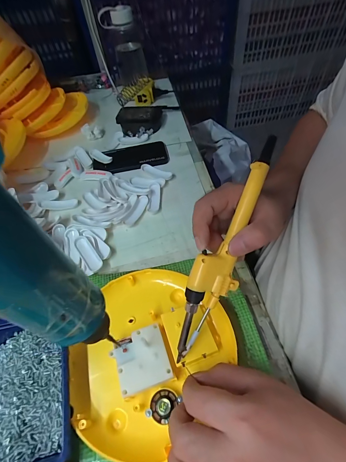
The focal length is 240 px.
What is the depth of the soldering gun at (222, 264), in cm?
24.4
